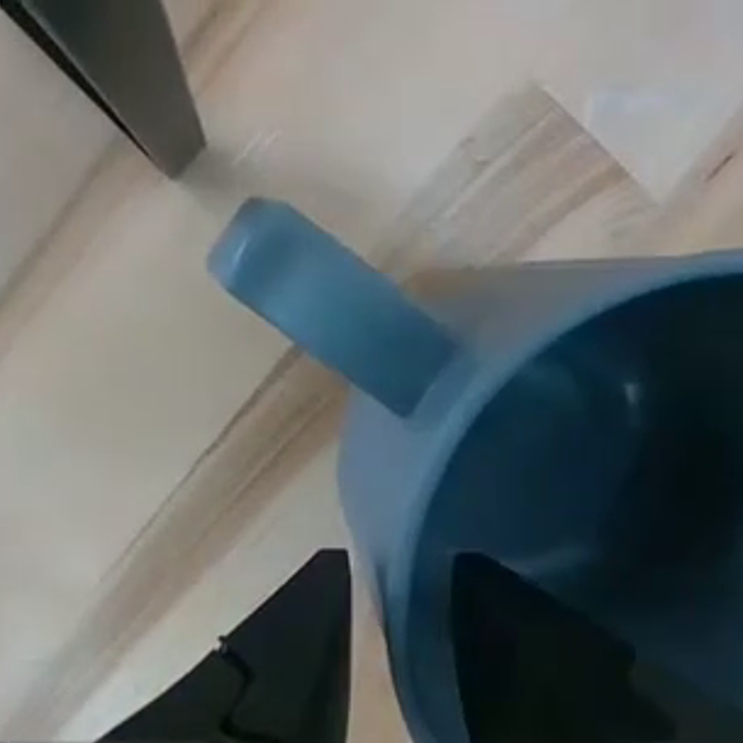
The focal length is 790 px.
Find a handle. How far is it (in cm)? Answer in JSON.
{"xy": [283, 266], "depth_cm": 9.3}
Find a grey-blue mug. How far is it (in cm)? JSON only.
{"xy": [710, 429], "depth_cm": 15.0}
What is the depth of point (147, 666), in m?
0.19
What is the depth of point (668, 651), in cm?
14.1
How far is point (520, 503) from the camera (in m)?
0.17
